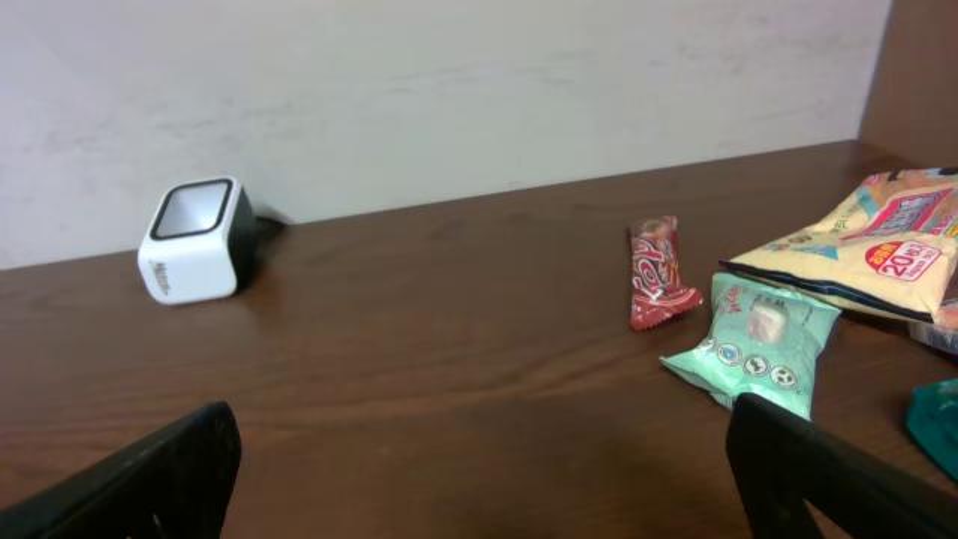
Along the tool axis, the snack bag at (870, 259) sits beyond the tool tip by 9.2 in.
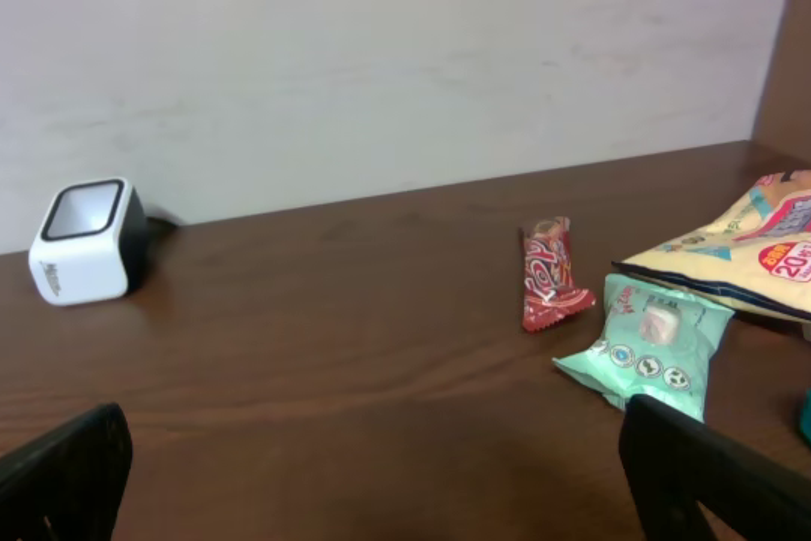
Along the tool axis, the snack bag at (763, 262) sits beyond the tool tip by 9.2 in.
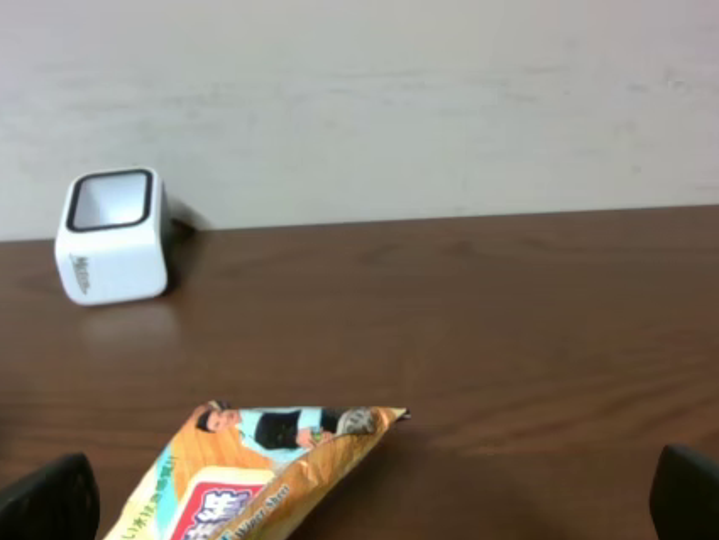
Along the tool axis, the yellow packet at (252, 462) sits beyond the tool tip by 5.0 in.
